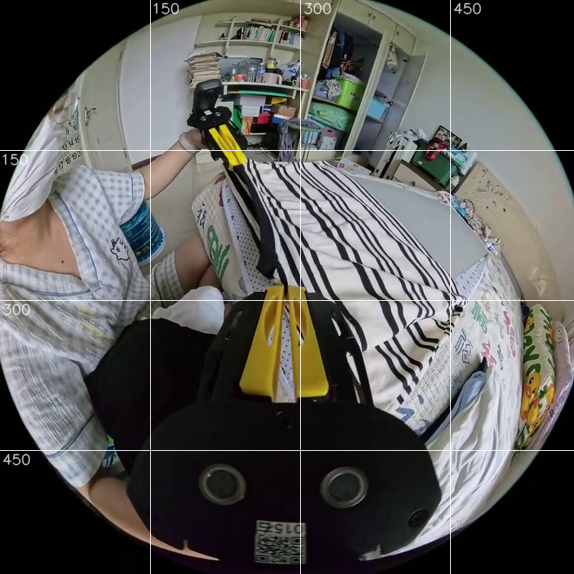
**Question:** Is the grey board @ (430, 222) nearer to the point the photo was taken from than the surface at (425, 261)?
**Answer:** no

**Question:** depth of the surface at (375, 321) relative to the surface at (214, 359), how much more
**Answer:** 15.9 cm

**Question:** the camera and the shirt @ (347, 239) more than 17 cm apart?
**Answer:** yes

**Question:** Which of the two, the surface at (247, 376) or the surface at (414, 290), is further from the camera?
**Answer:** the surface at (414, 290)

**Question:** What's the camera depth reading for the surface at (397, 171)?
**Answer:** 151.0 cm

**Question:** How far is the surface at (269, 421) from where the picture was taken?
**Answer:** 4.4 cm

